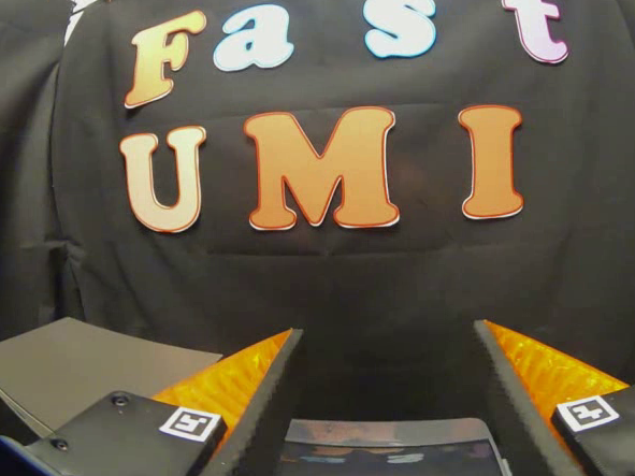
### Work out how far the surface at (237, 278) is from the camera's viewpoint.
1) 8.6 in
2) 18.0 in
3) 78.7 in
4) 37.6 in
4) 37.6 in

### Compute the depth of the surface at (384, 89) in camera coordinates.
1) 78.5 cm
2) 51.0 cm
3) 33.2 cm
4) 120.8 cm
1) 78.5 cm

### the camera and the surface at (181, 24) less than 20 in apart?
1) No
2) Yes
1) No

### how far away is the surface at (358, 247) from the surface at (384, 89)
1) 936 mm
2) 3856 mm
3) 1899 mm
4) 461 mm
4) 461 mm

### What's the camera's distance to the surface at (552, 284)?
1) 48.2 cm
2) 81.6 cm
2) 81.6 cm

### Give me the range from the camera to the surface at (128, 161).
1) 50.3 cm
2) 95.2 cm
2) 95.2 cm

